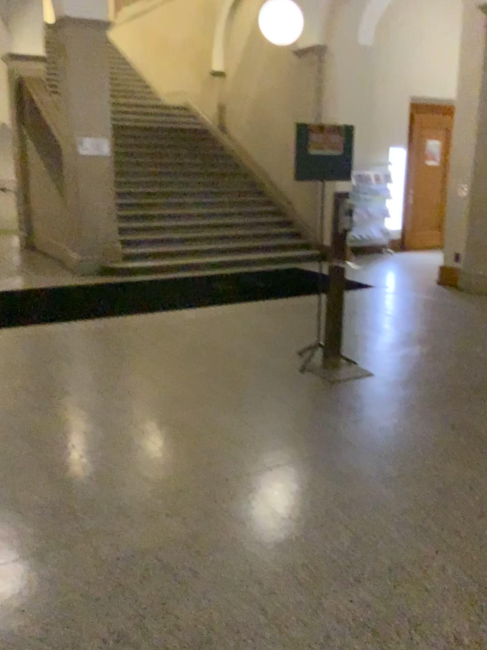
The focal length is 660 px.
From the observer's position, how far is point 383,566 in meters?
2.61

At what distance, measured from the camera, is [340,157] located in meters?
4.97

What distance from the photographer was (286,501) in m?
3.14

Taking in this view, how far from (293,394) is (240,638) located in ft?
8.16

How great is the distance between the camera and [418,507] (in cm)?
308

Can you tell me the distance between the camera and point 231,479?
3368 millimetres

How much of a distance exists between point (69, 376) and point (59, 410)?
74cm

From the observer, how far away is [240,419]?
13.7ft

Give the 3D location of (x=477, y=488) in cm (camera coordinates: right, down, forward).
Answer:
(116, 81, 326)

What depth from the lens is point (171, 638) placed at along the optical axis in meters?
2.21

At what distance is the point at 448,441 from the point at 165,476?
166cm

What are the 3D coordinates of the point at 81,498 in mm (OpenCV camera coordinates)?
(-770, 822, 3166)

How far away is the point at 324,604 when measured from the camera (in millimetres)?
2381

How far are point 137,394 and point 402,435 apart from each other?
182 centimetres

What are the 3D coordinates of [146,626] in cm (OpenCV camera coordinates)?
(-33, 103, 227)

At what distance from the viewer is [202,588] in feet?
8.12
